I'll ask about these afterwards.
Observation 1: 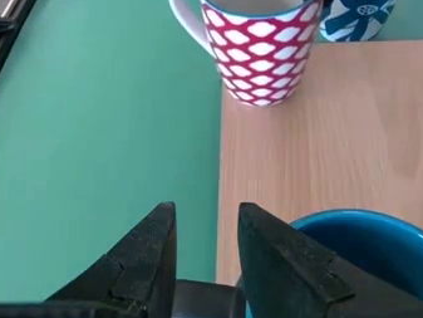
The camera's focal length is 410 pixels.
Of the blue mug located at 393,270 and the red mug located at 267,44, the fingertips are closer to the blue mug.
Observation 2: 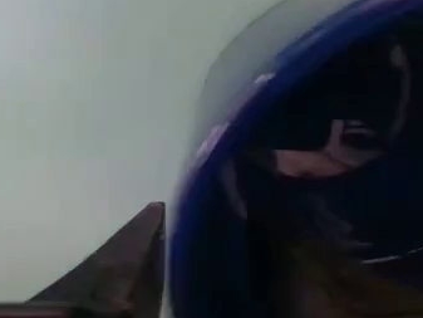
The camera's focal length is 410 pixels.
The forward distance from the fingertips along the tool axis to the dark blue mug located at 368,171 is 4.1 cm.
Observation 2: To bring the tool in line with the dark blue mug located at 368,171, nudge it right.
